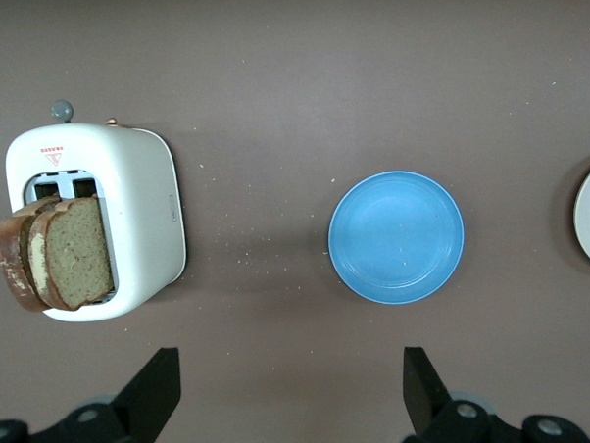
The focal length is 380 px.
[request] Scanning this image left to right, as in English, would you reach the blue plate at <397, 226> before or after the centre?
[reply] After
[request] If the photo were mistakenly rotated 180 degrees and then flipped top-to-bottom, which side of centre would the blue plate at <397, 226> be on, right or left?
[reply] Left
